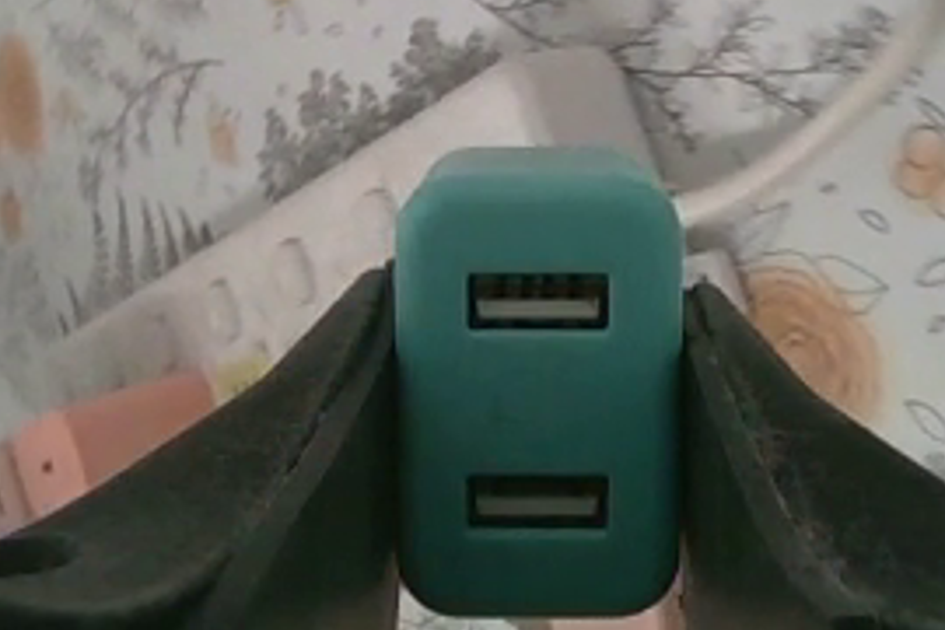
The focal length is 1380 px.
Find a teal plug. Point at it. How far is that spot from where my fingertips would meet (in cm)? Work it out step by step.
Where the fingertips would meet: at (543, 305), depth ≈ 14.9 cm
Teal plug: at (540, 257), depth ≈ 11.9 cm
Ahead = object depth − fingertip depth = 11.9 − 14.9 = -3.0 cm
Right of the fingertips ≈ 0.0 cm
Down from the fingertips ≈ -0.8 cm
Distance = √(ahead² + right² + down²) = √((-3.0)² + 0.0² + (-0.8)²) = 3.1 cm
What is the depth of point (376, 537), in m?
0.078
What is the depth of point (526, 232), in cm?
11.8
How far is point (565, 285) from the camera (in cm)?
12.1
